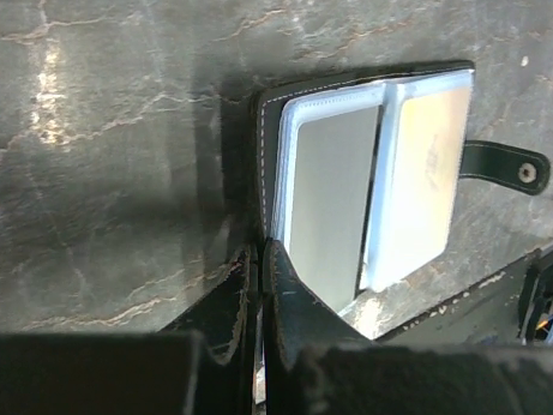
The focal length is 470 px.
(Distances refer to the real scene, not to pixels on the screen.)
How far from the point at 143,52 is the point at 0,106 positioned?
0.121 ft

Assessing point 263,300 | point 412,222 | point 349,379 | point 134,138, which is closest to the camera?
point 349,379

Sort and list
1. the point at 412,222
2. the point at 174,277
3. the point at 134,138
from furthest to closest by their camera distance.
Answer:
the point at 412,222 → the point at 174,277 → the point at 134,138

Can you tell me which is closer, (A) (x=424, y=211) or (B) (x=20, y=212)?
(B) (x=20, y=212)

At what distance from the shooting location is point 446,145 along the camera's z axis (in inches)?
8.66

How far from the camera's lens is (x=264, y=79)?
0.149m

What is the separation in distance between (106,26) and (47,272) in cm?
6.4

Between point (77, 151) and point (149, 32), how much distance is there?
36 mm

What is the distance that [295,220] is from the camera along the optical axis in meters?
0.160

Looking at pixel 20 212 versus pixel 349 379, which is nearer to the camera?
pixel 349 379

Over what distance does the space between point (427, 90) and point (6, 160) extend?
156mm

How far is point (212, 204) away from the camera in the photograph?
151 millimetres

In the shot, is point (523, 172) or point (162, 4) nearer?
point (162, 4)

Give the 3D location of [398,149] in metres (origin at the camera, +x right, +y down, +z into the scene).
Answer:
(0.049, -0.024, 0.190)

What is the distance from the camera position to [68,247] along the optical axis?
12.2 cm

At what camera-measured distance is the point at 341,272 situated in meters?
0.194

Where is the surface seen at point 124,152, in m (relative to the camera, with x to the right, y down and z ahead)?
(-0.041, -0.015, 0.125)

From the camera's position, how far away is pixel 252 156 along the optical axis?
14.4 centimetres

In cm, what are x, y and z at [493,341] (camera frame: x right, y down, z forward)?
(17.9, 11.0, 39.2)

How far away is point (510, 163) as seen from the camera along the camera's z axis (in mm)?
237

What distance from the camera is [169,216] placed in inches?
5.55

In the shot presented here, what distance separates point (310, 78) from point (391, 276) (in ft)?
0.336

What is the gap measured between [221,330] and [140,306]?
71 mm
